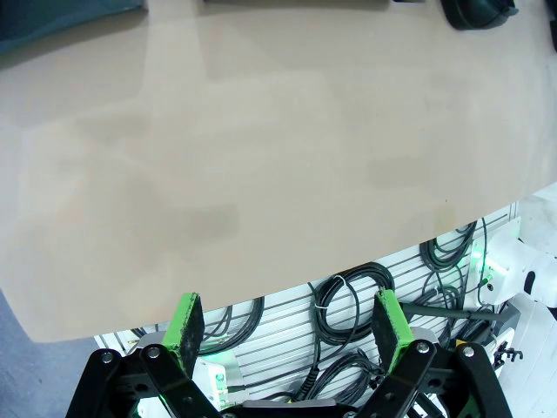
**Question:** From where this photo was taken, how far away is point (313, 248)?
Options: 36.4 centimetres | 70.4 centimetres
**Answer:** 36.4 centimetres

**Question:** What's the camera depth reading for point (295, 164)?
Options: 49.6 centimetres | 32.8 centimetres
**Answer:** 32.8 centimetres

**Question:** Guess how far point (291, 309) is from the lens.
Options: 79.0 centimetres | 55.5 centimetres | 27.5 centimetres | 39.0 centimetres
**Answer:** 55.5 centimetres

